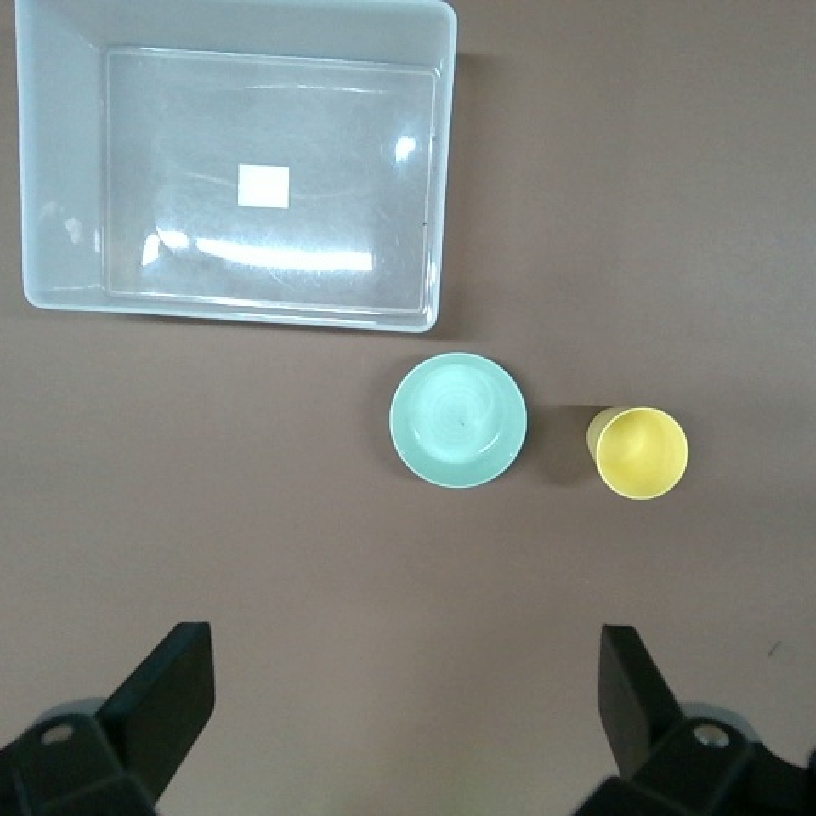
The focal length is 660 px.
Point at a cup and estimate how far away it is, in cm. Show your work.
Location: (638, 451)
Opposite edges: (638, 407), (638, 500)
Size in pixels = 500 - 407 = 93 px
Physical size ≈ 8.1 cm
Depth = focal length × physical size / size in pixels = 660 × 8.1 / 93 = 57.5 cm
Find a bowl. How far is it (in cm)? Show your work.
Location: (459, 420)
Opposite edges: (390, 420), (527, 420)
Size in pixels = 527 - 390 = 137 px
Physical size ≈ 12.5 cm
Depth = focal length × physical size / size in pixels = 660 × 12.5 / 137 = 60.2 cm
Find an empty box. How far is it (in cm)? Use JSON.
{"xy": [65, 206], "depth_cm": 54.1}
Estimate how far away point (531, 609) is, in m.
0.646
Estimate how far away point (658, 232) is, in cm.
59.4
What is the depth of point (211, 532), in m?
0.632
